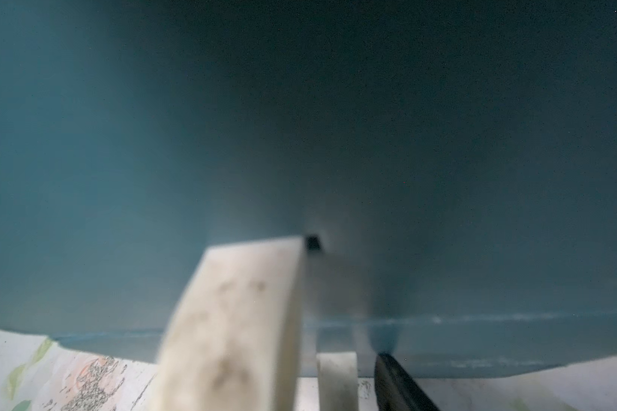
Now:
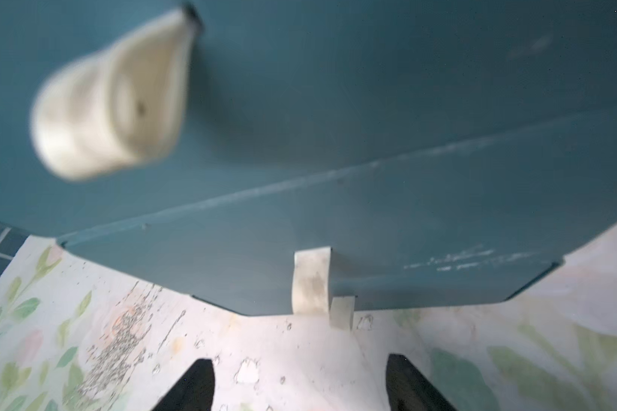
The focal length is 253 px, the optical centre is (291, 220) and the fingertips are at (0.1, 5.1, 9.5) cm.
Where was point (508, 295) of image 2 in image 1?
[506, 375]
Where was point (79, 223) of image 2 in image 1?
[81, 327]
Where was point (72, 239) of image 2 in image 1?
[69, 338]
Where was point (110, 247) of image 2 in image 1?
[113, 345]
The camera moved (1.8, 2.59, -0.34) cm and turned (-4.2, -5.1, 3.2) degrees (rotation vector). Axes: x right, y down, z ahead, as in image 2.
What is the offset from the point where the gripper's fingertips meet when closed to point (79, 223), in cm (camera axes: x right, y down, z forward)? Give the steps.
In image 1: (81, 327)
Lens distortion: small
Corrected for the turn = (81, 327) rotated by (4.2, 5.1, -3.2) degrees = (127, 310)
Parallax in y = 310 - 223 = 87 px
Pixels from centre = 310 - 220 = 90 px
Depth = (focal length * move down - pixels from centre * move ahead) / parallax = (253 * 2.59 - 90 * (-0.34)) / 87 = (655.27 - (-30.6)) / 87 = 685.87 / 87 = 7.9 cm
Right of the camera = (x - centre x) * depth / focal length = (79 - 291) * 7.9 / 253 = -6.6 cm
Down from the camera = (y - centre y) * depth / focal length = (223 - 220) * 7.9 / 253 = 0.1 cm
Offset = (right, down, depth) - fingertips = (-6.6, 0.1, 7.9) - (0.1, 5.1, 9.5) = (-6.7, -5.0, -1.6) cm
Would closing now pinch that exact spot? no
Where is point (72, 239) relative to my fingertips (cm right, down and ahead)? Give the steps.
In image 1: (69, 338)
Lens distortion: small
Corrected for the turn = (69, 338) rotated by (4.2, 5.1, -3.2) degrees = (118, 319)
Parallax in y = 319 - 239 = 80 px
Pixels from centre = 319 - 220 = 99 px
Depth = (focal length * move down - pixels from centre * move ahead) / parallax = (253 * 2.59 - 99 * (-0.34)) / 80 = (655.27 - (-33.66)) / 80 = 688.93 / 80 = 8.6 cm
Right of the camera = (x - centre x) * depth / focal length = (72 - 291) * 8.6 / 253 = -7.4 cm
Down from the camera = (y - centre y) * depth / focal length = (239 - 220) * 8.6 / 253 = 0.6 cm
Offset = (right, down, depth) - fingertips = (-7.4, 0.6, 8.6) - (0.1, 5.1, 9.5) = (-7.5, -4.5, -0.9) cm
Would closing now pinch that exact spot? no
